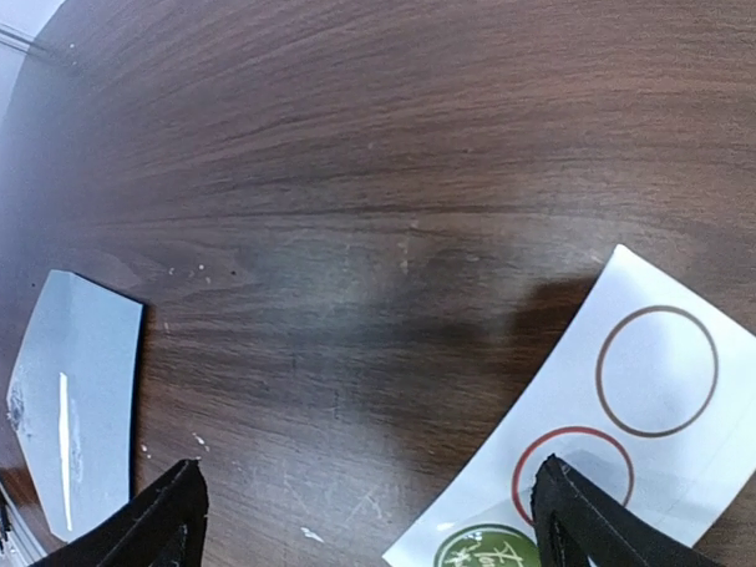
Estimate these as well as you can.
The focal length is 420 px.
1. depth of the green-rimmed round sticker
1: 433 mm
2: 96 mm
3: 204 mm
4: 45 mm
2
2. Tell me the horizontal and vertical moves to align the end effector with the green-rimmed round sticker.
1: 31 mm left, then 23 mm down
2: 31 mm right, then 23 mm down
3: 31 mm right, then 23 mm up
4: 31 mm left, then 23 mm up
2
